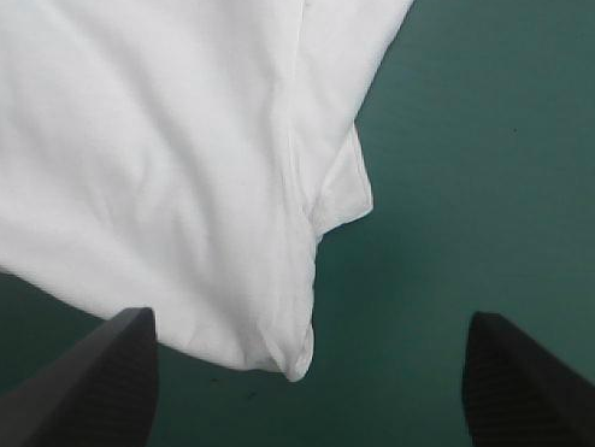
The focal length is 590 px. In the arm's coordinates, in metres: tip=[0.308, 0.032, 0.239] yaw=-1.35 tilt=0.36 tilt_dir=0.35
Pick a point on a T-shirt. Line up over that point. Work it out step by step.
T-shirt: at (137, 116)
Spot straight below the gripper: (321, 263)
Error right in the picture ≈ -0.086 m
Error up in the picture ≈ 0.068 m
Picture right, in the arm's axes = (cos(yaw), sin(yaw)) = (cos(-1.35), sin(-1.35)) = (0.219, -0.976)
Picture up, in the arm's axes = (-sin(yaw), cos(yaw)) = (0.976, 0.219)
Move = error right × picture right + error up × picture up = -0.086 × (0.219, -0.976) + 0.068 × (0.976, 0.219) = (0.048, 0.099) m
Target = tip + move = (0.308, 0.032) + (0.048, 0.099) = (0.356, 0.131) m
Length of the move = √(0.048² + 0.099²) = 0.110 m
Already lined up (within 0.02 m)? 0.110 ≥ 0.02, so no
